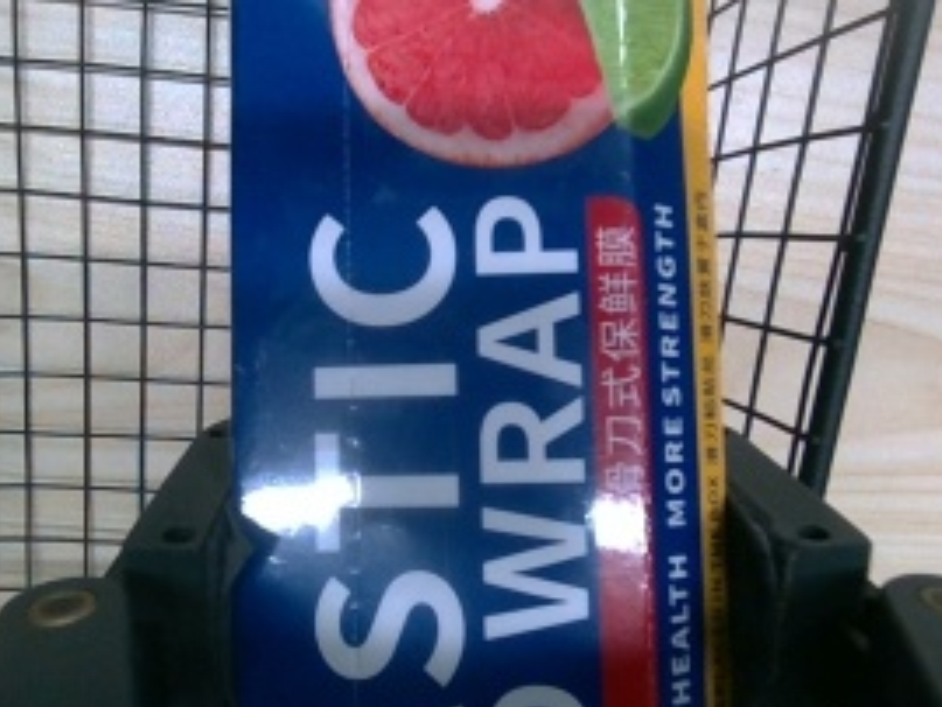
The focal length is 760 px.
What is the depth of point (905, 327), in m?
0.179
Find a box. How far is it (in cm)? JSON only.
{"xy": [478, 428], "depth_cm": 7.2}
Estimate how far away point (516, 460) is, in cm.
7.2
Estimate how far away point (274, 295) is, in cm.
7.2
